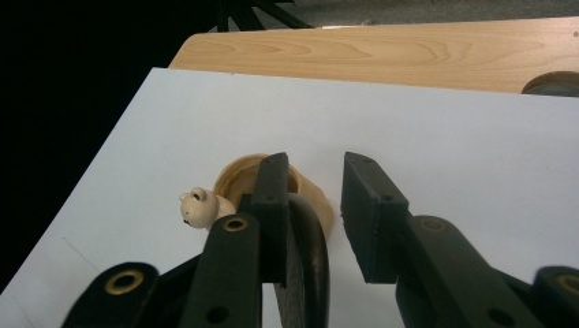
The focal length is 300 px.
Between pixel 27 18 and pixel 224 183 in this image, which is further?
pixel 27 18

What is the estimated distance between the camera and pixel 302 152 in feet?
0.990

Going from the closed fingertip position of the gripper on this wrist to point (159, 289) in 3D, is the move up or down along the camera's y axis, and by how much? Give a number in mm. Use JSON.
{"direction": "down", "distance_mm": 19}

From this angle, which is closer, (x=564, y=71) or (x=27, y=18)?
(x=564, y=71)

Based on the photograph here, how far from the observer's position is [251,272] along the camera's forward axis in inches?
2.20

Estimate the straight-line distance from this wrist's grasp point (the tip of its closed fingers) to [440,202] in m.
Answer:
0.156

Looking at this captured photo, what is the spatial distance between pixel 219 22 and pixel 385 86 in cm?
126.5

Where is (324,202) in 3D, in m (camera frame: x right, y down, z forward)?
(0.028, 0.031, 0.233)

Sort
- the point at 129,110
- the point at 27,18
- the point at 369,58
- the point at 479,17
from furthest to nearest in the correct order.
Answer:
the point at 479,17 > the point at 27,18 > the point at 129,110 > the point at 369,58

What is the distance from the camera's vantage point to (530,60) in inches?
10.31

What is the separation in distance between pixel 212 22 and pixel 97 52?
1.801 ft

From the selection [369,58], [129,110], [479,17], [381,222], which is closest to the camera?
[381,222]

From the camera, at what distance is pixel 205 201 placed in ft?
0.636

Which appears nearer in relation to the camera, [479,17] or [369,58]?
[369,58]

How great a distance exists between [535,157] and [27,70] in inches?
46.43

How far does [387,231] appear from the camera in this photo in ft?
0.251

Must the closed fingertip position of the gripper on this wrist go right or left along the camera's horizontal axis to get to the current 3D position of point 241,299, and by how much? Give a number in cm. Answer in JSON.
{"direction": "left", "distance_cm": 1.7}

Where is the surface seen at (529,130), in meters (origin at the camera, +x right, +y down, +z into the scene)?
(0.179, -0.025, 0.219)

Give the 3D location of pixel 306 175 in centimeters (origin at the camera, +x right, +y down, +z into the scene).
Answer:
(1.7, 1.2, 28.8)

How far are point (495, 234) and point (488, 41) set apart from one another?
0.644ft

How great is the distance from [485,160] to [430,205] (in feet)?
0.174

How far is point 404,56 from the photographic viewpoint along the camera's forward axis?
0.324 meters

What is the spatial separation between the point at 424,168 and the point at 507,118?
0.073 meters

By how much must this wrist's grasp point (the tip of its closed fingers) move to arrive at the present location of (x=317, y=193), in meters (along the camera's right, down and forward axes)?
(0.013, 0.016, 0.115)

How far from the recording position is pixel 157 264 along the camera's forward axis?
0.320 metres

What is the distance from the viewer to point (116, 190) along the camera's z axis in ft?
1.343

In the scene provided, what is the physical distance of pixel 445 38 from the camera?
0.310m
